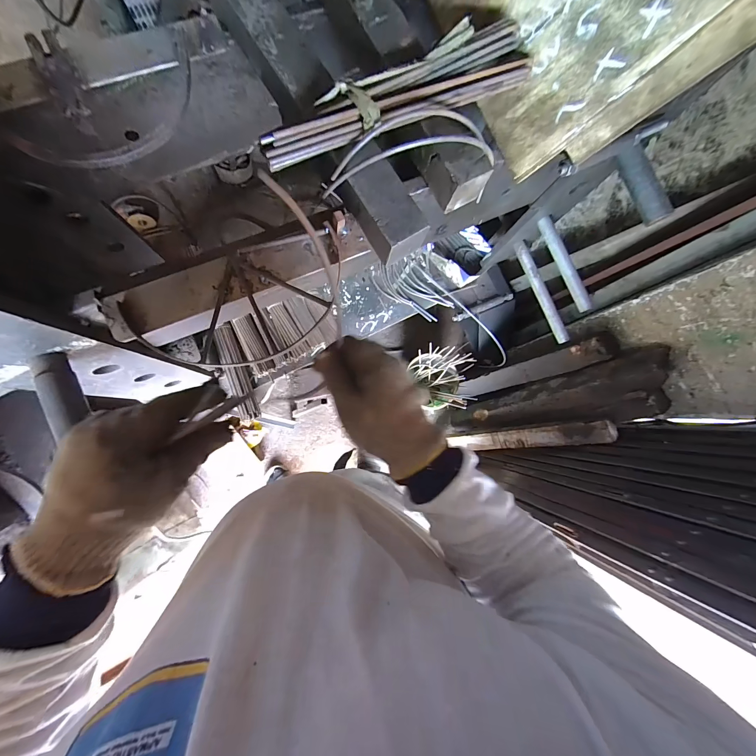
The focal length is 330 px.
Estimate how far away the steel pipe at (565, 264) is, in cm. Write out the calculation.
Opposite edges: (541, 218), (588, 311)
Real size ≈ 21.6 cm
Apparent size = sqrt((588 - 541)^2 + (311 - 218)^2) = 104 px
Distance = focal length * real size / apparent size = 330 * 21.6 / 104 = 68.5 cm
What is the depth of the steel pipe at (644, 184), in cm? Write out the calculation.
Opposite edges: (625, 148), (661, 220)
Real size ≈ 12.0 cm
Apparent size = sqrt((661 - 625)^2 + (220 - 148)^2) = 80 px
Distance = focal length * real size / apparent size = 330 * 12.0 / 80 = 49.5 cm
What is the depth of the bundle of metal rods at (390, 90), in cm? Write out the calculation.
Opposite edges: (259, 140), (520, 44)
Real size ≈ 28.6 cm
Apparent size = sqrt((520 - 259)^2 + (140 - 44)^2) = 278 px
Distance = focal length * real size / apparent size = 330 * 28.6 / 278 = 33.9 cm
